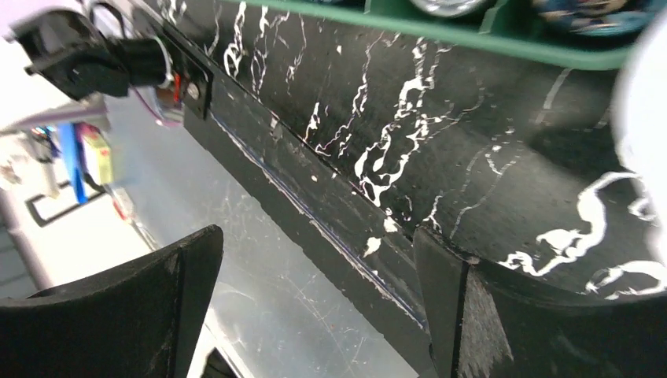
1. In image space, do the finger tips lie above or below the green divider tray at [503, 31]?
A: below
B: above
A
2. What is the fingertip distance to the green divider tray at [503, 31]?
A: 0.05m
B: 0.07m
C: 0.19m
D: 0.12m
D
